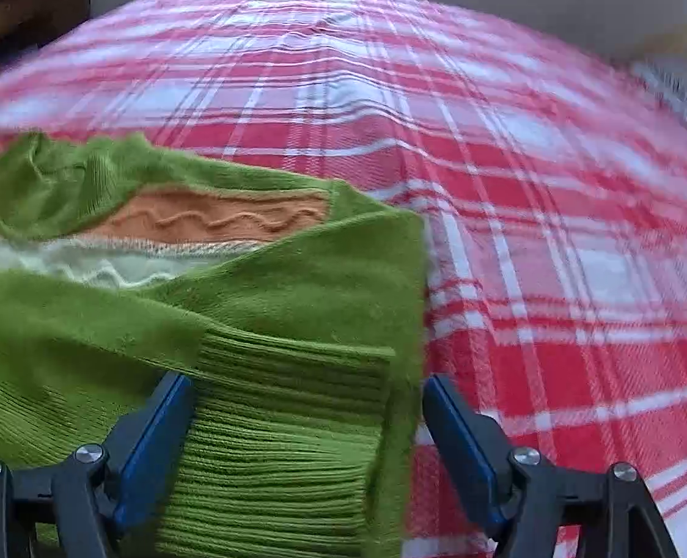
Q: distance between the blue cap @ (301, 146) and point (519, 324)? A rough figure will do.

No blue cap in view, so I can't say.

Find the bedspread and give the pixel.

(515, 162)

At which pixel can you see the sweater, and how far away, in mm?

(57, 335), 98 mm

